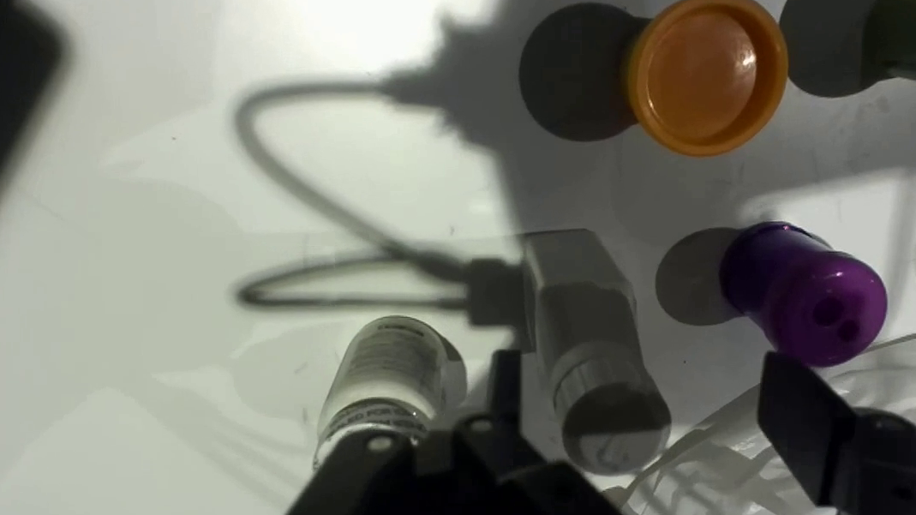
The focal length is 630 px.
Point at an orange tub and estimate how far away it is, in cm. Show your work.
Location: (707, 74)
Edge pixels: (653, 19), (762, 128)
Apparent span = sqrt((762 - 653)^2 + (128 - 19)^2) = 154 px
True span: about 5.1 cm
Distance = focal length * true span / apparent span = 630 * 5.1 / 154 = 20.9 cm
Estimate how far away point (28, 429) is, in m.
0.29
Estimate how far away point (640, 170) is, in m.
0.27
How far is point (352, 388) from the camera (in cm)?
22.6
